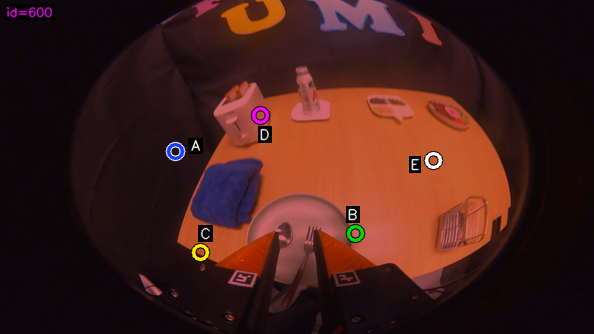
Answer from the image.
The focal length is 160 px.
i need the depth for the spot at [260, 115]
44.3 centimetres
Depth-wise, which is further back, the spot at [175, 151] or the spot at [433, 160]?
the spot at [175, 151]
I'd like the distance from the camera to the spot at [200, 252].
25.7 centimetres
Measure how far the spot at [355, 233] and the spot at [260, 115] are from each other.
43.2 centimetres
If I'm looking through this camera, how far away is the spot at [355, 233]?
23.1 centimetres
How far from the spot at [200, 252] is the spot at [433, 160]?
62.9 centimetres
